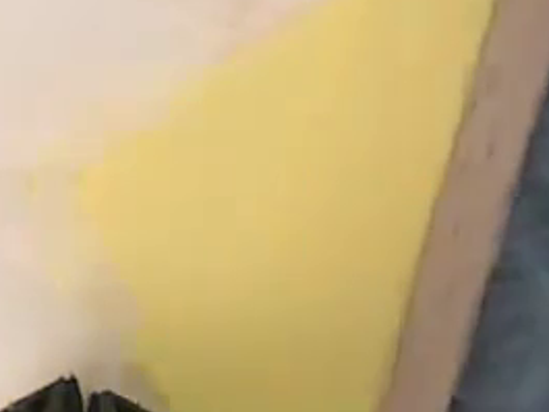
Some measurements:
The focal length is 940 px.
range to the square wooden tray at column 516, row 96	131 millimetres
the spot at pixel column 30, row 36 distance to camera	120 millimetres
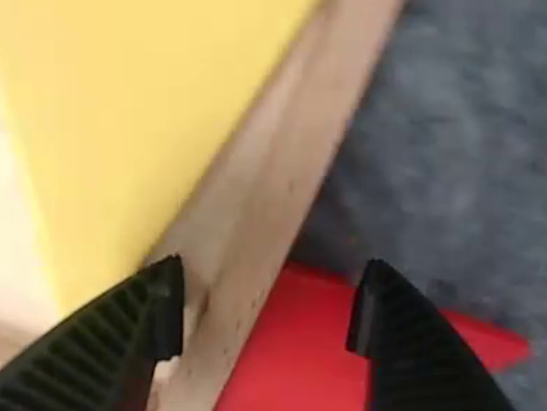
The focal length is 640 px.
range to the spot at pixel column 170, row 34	110 millimetres
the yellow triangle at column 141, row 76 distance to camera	112 millimetres
